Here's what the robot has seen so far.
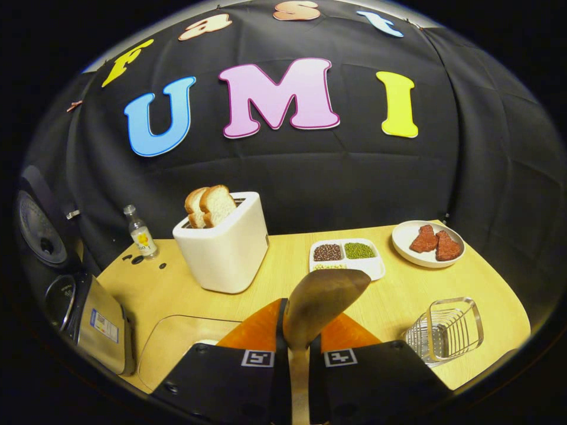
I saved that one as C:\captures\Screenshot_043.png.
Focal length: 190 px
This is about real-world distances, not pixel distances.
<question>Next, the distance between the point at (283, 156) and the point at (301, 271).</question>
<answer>38.2 centimetres</answer>
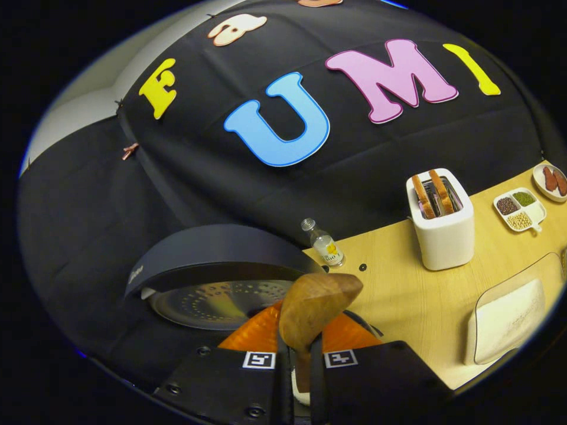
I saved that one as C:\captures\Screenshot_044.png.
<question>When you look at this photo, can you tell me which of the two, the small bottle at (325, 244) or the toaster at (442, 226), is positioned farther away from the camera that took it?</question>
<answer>The small bottle, it's more distant.</answer>
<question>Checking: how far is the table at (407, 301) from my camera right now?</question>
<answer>Its depth is about 30.5 centimetres.</answer>
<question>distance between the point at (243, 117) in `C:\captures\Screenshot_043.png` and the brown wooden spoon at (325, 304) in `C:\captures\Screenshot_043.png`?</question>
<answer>Estimated: 58.8 centimetres.</answer>
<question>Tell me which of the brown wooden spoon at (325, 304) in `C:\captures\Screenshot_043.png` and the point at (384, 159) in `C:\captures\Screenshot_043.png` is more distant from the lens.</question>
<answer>Farther: the point at (384, 159) in `C:\captures\Screenshot_043.png`</answer>
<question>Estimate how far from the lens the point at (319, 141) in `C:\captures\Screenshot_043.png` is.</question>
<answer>The point at (319, 141) in `C:\captures\Screenshot_043.png` sits about 54.1 centimetres away.</answer>
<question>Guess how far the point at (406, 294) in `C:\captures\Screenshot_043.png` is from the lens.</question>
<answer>Somewhere near 26.5 centimetres.</answer>
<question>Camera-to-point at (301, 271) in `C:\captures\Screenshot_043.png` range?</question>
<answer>Looks like 39.6 centimetres.</answer>
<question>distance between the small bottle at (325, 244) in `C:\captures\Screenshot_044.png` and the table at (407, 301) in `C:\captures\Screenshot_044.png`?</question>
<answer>Just about 29.1 centimetres.</answer>
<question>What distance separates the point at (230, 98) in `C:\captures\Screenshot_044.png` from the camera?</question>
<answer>Roughly 55.5 centimetres from the viewpoint.</answer>
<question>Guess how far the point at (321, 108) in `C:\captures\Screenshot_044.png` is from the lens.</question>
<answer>Looks like 48.2 centimetres.</answer>
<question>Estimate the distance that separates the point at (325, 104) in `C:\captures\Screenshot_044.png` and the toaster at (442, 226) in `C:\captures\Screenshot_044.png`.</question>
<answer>approx 48.1 centimetres</answer>
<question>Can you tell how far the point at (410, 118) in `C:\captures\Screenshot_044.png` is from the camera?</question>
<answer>It's about 40.3 centimetres away.</answer>
